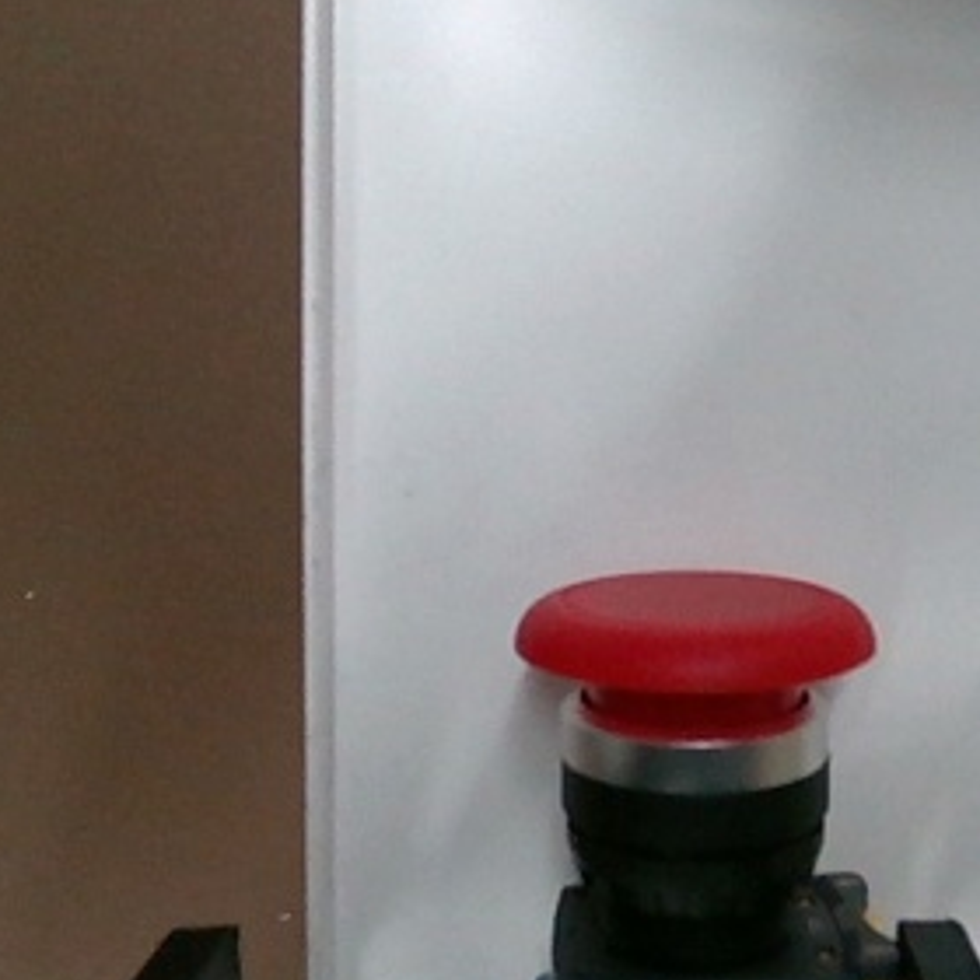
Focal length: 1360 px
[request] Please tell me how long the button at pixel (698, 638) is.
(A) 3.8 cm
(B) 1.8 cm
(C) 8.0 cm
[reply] A
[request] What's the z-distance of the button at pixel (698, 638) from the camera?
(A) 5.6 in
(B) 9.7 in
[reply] A
